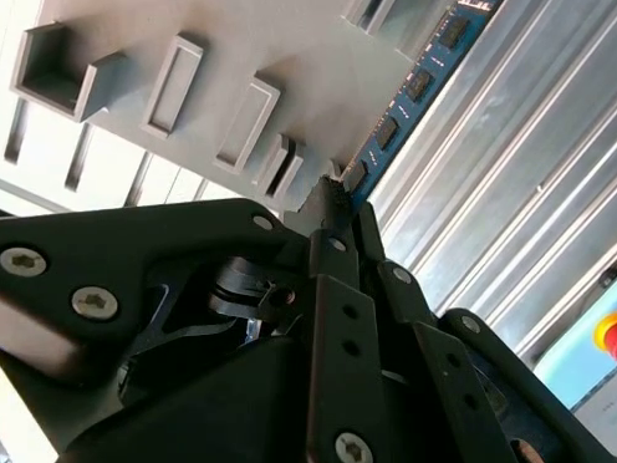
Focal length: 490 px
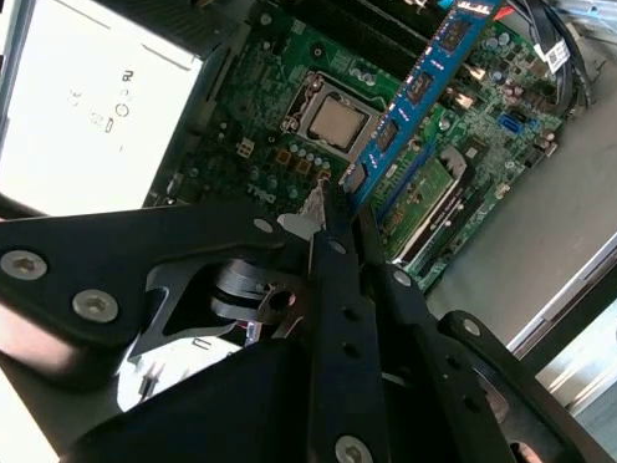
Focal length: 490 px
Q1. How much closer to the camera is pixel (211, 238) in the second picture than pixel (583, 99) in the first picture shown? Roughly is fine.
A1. 20 cm

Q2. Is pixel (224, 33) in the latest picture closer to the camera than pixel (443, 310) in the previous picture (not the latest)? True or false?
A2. True

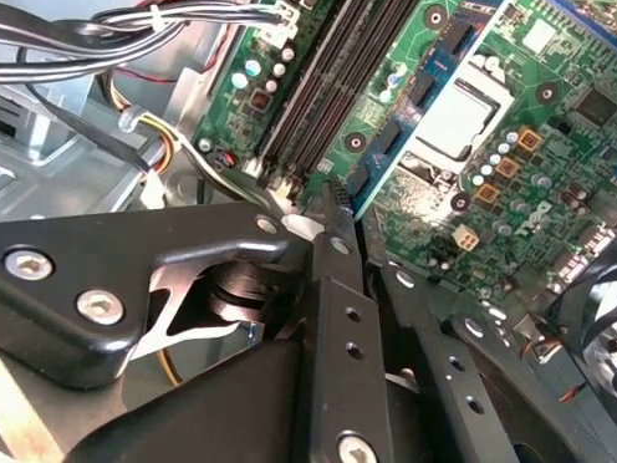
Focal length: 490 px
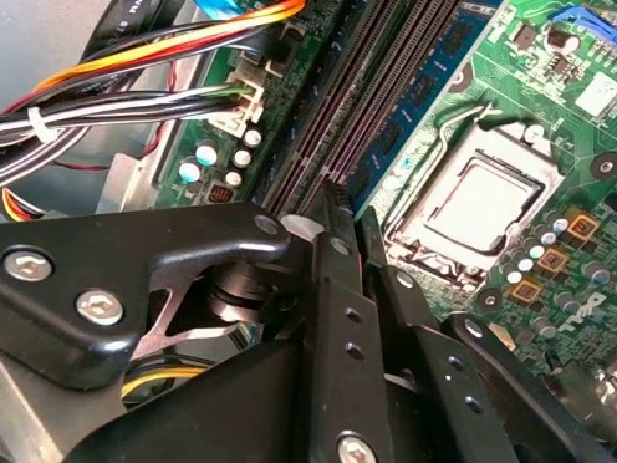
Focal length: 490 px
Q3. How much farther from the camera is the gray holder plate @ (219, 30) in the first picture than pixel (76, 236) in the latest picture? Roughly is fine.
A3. 19 cm

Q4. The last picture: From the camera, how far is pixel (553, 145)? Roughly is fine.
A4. About 19 cm

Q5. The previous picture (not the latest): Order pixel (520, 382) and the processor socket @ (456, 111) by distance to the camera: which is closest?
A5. Pixel (520, 382)

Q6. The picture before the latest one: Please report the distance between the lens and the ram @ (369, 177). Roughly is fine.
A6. About 17 cm

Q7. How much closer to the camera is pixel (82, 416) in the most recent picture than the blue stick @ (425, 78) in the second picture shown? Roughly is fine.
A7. 9 cm

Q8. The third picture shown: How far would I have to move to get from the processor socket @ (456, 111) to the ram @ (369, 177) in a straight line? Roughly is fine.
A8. About 12 cm

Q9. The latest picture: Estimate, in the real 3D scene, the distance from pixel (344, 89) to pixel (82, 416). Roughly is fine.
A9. About 14 cm

